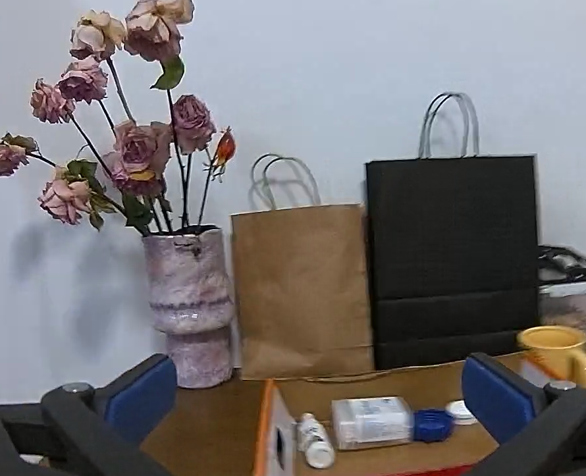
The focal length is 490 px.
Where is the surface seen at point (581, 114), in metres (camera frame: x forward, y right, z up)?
(0.744, 0.508, 0.221)

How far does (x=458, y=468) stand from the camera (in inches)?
13.74

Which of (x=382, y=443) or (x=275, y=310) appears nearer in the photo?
(x=382, y=443)

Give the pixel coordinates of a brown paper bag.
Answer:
(301, 293)

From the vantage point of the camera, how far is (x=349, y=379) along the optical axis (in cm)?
57.5

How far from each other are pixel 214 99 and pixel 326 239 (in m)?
0.297

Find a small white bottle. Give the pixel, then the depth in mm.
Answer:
(315, 440), 494 mm

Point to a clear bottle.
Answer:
[371,422]

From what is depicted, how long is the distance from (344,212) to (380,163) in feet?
0.324

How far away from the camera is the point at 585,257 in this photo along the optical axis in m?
0.726

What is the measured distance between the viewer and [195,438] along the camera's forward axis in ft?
1.877

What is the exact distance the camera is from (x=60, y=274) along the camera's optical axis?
84.2 centimetres

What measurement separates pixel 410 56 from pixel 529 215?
32.2 centimetres

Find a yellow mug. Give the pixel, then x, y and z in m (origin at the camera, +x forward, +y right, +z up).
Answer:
(561, 353), at (0.550, 0.341, -0.148)

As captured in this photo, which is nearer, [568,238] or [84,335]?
[568,238]

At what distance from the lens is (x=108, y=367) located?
85.7 cm

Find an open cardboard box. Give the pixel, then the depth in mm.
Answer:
[266,432], 442 mm

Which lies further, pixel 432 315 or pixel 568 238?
pixel 568 238

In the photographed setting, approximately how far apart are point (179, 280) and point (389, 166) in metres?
0.340

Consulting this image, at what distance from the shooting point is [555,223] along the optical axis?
30.39 inches

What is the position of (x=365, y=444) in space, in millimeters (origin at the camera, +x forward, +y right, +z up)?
(504, 77, -227)

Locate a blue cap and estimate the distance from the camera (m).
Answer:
(432, 425), 0.512 m

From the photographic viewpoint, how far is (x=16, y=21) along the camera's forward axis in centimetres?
79.3
